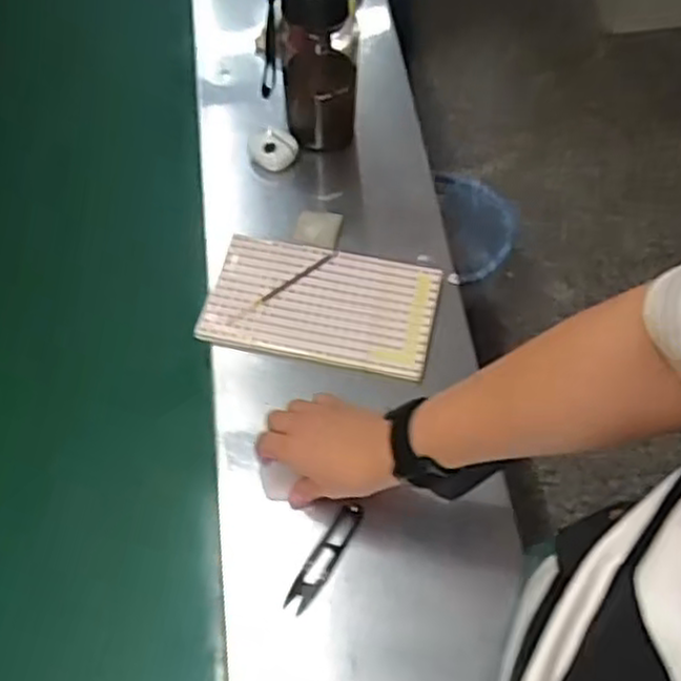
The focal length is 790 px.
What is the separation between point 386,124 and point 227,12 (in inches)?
15.25

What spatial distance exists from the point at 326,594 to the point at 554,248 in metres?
1.325

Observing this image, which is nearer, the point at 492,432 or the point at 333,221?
the point at 492,432

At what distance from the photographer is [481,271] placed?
4.650ft

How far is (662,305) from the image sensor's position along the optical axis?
1.250 ft

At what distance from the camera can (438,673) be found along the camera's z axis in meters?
0.596

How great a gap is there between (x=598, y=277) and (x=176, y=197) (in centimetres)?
111.3

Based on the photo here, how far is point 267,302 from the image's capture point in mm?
753

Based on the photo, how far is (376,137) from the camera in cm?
87.4

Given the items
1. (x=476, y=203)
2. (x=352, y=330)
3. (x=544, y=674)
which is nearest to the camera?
(x=544, y=674)

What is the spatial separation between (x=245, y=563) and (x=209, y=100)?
54.6 centimetres

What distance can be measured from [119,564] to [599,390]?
59.3 cm

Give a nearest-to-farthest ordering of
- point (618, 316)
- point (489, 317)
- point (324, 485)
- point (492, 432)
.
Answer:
point (618, 316) → point (492, 432) → point (324, 485) → point (489, 317)

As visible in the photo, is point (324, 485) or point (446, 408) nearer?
point (446, 408)

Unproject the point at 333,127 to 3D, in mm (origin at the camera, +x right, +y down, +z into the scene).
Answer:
(-8, -226, 849)

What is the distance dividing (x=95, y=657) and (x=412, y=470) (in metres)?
0.477

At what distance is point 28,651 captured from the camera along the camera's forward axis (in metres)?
0.788

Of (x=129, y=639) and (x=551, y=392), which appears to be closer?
(x=551, y=392)

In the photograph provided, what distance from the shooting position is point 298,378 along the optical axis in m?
0.734

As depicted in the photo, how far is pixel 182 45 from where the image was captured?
96.7 cm

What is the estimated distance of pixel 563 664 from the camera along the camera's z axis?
0.351m

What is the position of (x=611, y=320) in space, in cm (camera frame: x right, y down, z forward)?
(13.8, -1.0, 41.4)

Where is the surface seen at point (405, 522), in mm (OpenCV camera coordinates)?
(57, 164, 704)
